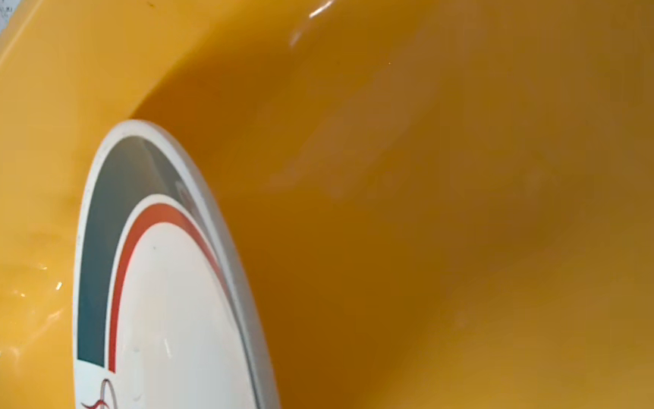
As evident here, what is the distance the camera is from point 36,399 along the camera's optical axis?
0.225m

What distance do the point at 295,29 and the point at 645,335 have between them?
0.433 ft

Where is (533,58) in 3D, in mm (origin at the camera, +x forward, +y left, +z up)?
(152, -56, 36)

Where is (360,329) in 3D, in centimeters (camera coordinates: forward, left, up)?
(16.2, -1.0, -3.8)

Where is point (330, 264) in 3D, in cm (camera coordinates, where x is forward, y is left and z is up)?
(16.9, -0.1, -1.9)

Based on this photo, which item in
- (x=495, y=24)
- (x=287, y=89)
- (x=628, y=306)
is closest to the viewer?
(x=628, y=306)

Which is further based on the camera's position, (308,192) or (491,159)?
(308,192)

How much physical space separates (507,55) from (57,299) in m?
0.202

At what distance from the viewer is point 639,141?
5.50 inches

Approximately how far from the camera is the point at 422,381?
0.153 metres

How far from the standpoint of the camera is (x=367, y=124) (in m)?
0.169

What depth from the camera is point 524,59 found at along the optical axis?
15.3 centimetres

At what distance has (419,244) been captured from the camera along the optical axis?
15.8cm

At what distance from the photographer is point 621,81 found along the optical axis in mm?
143

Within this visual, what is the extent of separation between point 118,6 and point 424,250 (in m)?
0.110

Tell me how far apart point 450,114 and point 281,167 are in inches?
2.28

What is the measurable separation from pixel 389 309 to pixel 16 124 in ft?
0.425

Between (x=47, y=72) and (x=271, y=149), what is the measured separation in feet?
0.238

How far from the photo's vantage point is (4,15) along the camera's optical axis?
0.263 m

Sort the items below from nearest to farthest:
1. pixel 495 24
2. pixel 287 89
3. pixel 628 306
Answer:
1. pixel 628 306
2. pixel 495 24
3. pixel 287 89

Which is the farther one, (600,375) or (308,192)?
(308,192)

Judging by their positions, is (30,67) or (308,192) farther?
(308,192)

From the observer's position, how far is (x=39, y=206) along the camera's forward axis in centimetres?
19.1
